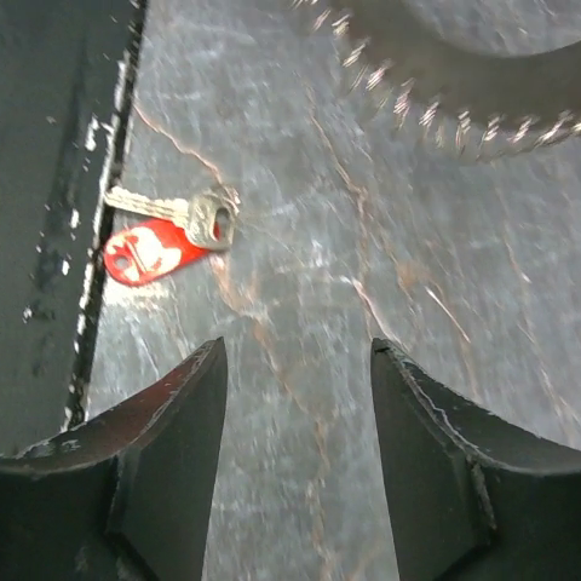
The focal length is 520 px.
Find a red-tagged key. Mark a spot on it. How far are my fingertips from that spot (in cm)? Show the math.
Where the fingertips would meet: pixel (298, 351), depth ≈ 15.0 cm
Red-tagged key: pixel (147, 251), depth ≈ 21.0 cm
Forward = object depth - fingertip depth = 21.0 - 15.0 = 6.0 cm
Right of the fingertips ≈ -6.1 cm
Down from the fingertips ≈ -3.3 cm
Total distance = √(forward² + right² + down²) = √(6.0² + (-6.1)² + (-3.3)²) = 9.2 cm
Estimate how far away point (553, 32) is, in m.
0.352
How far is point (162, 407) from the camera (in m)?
0.095
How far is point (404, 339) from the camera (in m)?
0.245
